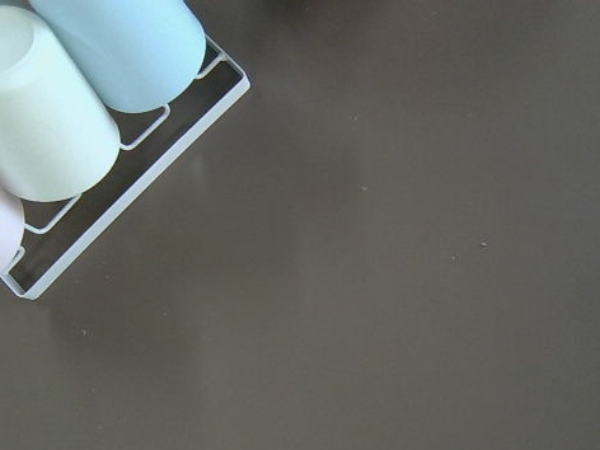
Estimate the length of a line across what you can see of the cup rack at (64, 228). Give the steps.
Real size: about 22.6 cm
Edges: (0, 278), (226, 54)
Size in the image = sqrt((226 - 0)^2 + (278 - 54)^2) = 318 px
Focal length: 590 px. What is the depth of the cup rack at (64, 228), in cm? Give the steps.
Depth = focal length * real size / size in the image = 590 * 22.6 / 318 = 41.9 cm
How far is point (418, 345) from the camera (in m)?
0.40
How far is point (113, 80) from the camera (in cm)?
32.3
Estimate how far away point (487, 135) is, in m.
0.41
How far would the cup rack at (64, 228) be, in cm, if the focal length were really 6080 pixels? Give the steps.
Depth = focal length * real size / size in the image = 6080 * 22.6 / 318 = 432.1 cm
